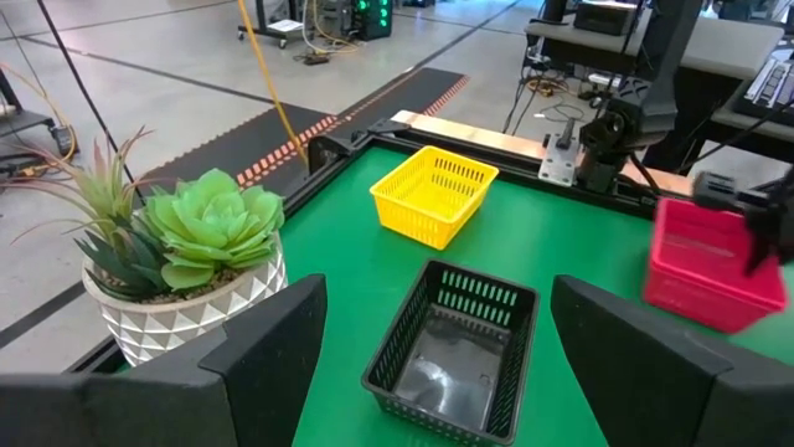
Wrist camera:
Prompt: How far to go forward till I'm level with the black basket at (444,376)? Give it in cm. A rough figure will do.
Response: 19 cm

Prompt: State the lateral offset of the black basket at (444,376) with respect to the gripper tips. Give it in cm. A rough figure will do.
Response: 3 cm to the right

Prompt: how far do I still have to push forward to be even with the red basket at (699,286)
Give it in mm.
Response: 252 mm

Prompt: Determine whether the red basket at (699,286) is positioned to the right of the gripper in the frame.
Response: Yep

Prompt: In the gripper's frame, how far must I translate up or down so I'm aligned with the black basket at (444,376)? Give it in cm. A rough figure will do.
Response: 19 cm down

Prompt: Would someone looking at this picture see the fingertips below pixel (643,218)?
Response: Yep

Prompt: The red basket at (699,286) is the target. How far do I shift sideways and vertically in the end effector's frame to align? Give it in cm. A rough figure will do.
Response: 28 cm to the right and 13 cm down

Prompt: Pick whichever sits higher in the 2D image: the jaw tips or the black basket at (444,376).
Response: The jaw tips

